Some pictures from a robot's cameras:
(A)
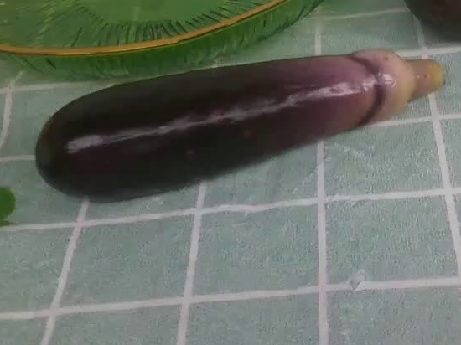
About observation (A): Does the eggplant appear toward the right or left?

Left

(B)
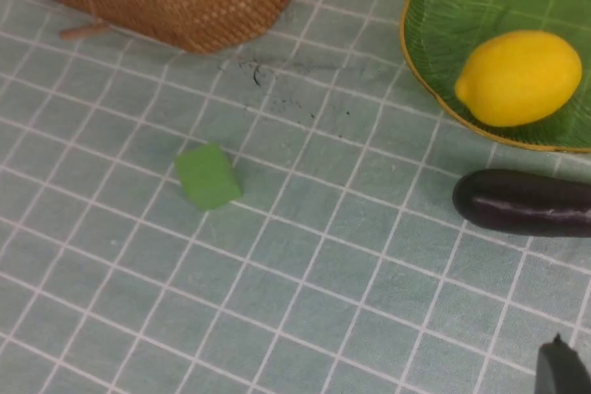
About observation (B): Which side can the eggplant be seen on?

Right

